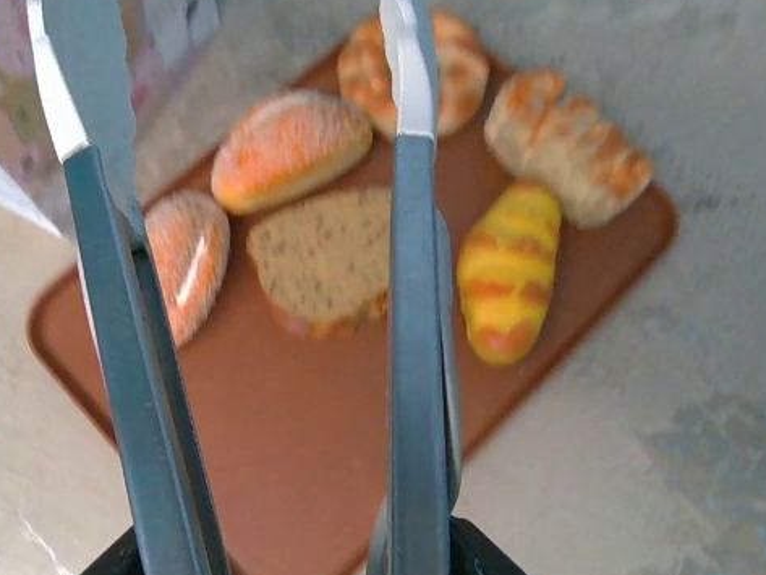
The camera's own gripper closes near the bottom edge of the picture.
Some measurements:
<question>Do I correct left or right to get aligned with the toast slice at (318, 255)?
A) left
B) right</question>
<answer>B</answer>
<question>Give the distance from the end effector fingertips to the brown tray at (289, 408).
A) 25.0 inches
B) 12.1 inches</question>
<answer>B</answer>
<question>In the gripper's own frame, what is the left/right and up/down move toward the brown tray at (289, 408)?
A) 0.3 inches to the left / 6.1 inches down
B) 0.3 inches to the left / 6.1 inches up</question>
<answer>A</answer>
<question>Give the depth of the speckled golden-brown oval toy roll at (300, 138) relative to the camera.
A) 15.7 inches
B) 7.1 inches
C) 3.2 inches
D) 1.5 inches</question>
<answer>A</answer>
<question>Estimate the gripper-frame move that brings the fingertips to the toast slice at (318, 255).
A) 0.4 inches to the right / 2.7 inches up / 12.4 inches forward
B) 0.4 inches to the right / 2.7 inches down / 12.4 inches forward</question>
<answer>B</answer>
